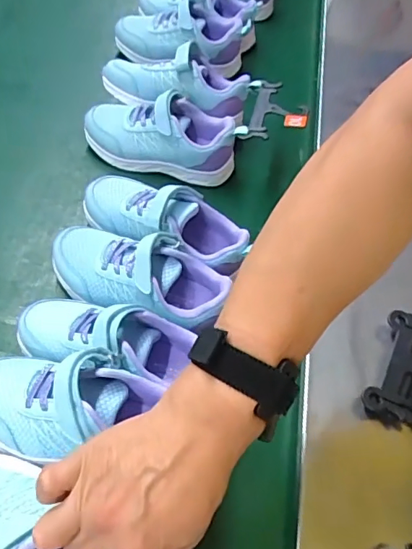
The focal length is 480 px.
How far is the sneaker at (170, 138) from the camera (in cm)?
57.9
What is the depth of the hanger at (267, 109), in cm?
55.5
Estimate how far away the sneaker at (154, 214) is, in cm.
49.2
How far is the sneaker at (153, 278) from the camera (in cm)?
45.8
